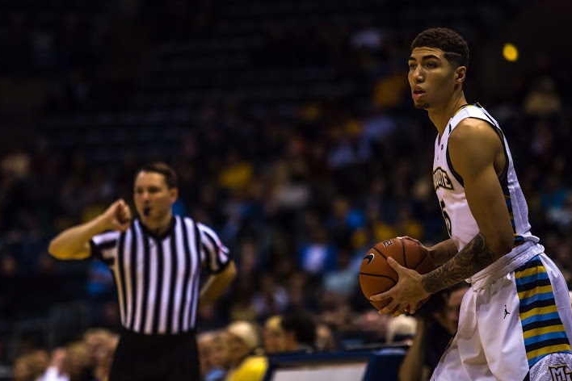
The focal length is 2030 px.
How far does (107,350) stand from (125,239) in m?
4.60

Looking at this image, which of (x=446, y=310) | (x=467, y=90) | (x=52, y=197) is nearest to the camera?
(x=446, y=310)

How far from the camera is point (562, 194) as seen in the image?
2348 cm

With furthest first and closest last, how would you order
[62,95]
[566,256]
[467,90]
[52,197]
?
[62,95]
[52,197]
[467,90]
[566,256]

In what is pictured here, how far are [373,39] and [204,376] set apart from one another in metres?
18.9

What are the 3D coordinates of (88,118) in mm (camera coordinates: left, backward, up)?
(3679, -37802, 1347)

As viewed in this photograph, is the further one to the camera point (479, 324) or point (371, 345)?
point (371, 345)

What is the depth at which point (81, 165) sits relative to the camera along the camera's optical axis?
33.5 metres

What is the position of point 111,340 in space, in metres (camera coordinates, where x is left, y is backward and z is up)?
(1.48, -17.17, -1.27)

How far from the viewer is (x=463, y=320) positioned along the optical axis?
8370 millimetres

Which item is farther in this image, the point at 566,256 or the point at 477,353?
the point at 566,256

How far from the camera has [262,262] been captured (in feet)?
87.5

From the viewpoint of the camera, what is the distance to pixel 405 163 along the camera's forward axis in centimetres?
2677

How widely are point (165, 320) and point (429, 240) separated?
12.8 meters

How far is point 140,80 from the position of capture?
3980 centimetres

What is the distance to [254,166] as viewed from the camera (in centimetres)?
3101

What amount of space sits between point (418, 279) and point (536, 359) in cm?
62

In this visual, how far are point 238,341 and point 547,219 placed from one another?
6.69 meters

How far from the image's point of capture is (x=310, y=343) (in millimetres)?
14978

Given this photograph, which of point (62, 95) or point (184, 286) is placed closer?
point (184, 286)

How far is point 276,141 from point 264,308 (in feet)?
24.1

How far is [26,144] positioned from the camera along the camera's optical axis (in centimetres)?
3974

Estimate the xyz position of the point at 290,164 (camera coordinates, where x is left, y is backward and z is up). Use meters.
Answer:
(-0.07, -29.72, 0.38)
